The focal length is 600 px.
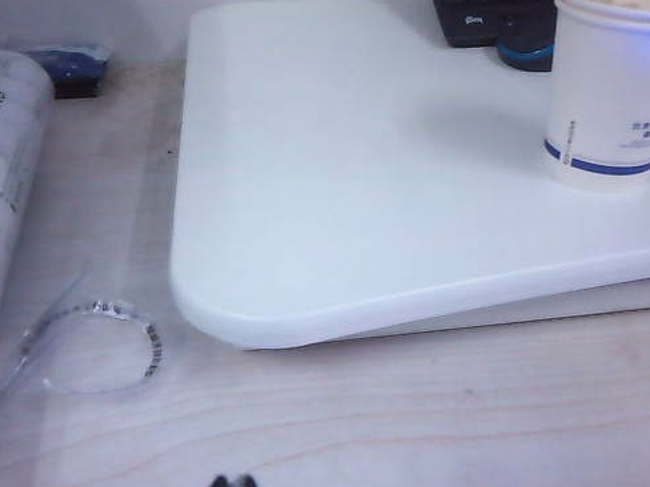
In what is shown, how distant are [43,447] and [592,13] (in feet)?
0.98

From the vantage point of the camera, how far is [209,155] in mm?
358

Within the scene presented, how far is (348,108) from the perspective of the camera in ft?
1.33

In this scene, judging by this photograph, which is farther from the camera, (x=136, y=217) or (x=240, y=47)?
(x=240, y=47)

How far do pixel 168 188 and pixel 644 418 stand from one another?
325 mm

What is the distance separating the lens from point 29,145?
15.91 inches

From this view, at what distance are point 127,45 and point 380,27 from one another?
0.892ft

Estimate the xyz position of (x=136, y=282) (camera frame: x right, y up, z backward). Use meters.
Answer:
(-0.111, -0.023, -0.350)

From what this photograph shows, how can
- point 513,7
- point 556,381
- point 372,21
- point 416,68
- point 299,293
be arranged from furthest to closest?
1. point 372,21
2. point 513,7
3. point 416,68
4. point 556,381
5. point 299,293

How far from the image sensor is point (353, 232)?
293mm

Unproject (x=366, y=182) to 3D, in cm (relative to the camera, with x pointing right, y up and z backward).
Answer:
(2.3, 3.3, -32.9)

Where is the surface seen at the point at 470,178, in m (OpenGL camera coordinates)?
(0.078, 0.035, -0.331)

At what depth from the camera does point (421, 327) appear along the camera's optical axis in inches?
11.79

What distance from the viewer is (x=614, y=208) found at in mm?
306

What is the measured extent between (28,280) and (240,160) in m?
0.15

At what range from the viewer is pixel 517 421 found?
0.27 m

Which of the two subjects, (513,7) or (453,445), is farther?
(513,7)

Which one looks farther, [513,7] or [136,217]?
[513,7]

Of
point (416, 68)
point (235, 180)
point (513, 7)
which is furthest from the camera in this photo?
point (513, 7)

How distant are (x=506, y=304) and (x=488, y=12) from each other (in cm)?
29.6

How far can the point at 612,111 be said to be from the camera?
28.9 cm

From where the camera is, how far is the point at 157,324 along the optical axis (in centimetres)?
32.1

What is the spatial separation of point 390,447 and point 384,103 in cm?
23.7
